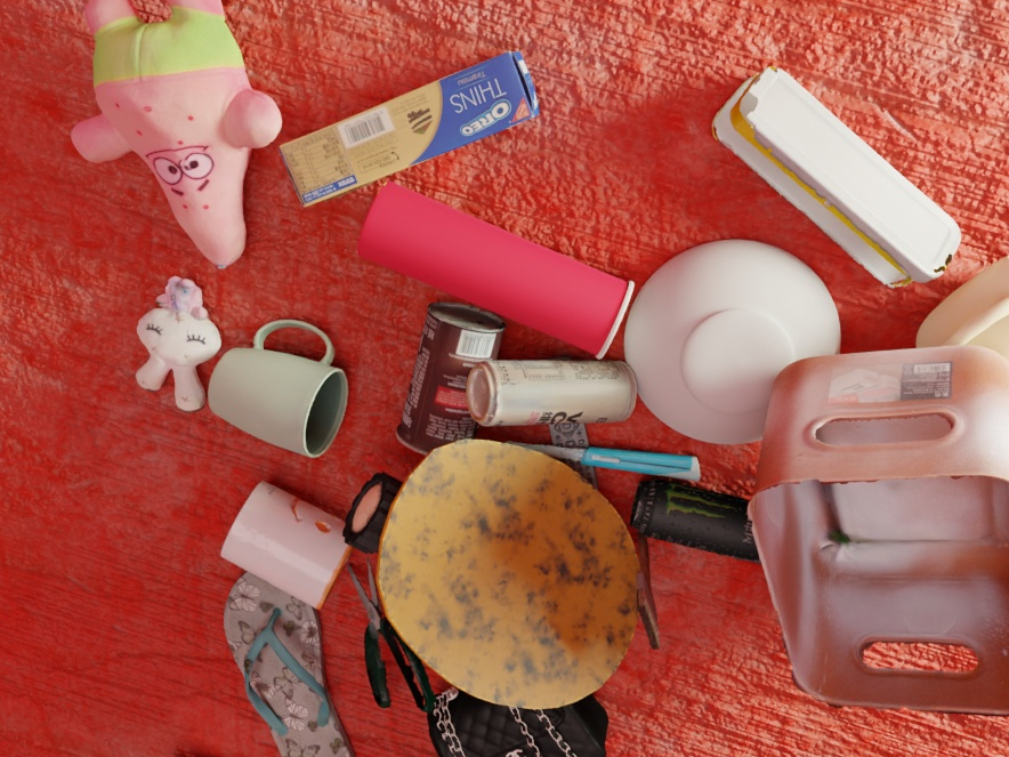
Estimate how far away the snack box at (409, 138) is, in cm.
84.9
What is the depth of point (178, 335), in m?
0.931
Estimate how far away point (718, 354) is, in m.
0.826
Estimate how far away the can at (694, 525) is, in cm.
91.4
